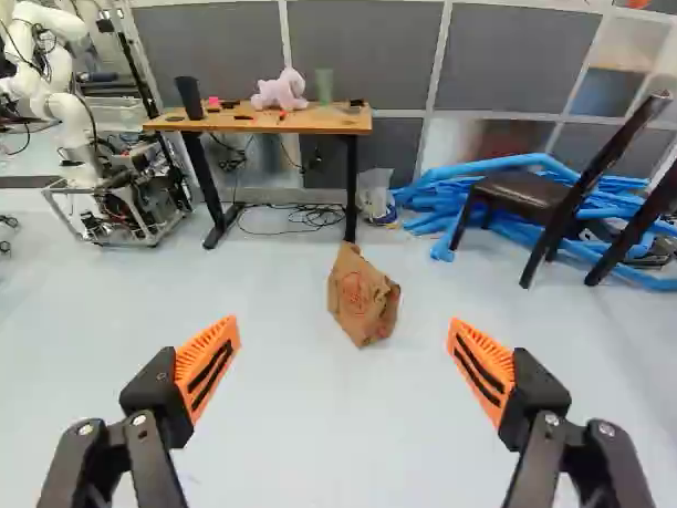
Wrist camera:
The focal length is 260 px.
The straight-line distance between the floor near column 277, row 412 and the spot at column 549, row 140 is 2241 mm.
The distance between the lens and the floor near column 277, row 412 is 907 mm.
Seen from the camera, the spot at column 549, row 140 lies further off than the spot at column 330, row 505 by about 1036 mm.
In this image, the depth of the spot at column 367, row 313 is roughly 1058 mm.
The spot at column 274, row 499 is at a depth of 717 mm.
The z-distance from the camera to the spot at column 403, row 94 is 1626 mm.
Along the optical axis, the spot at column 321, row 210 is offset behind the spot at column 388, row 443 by 1215 mm.
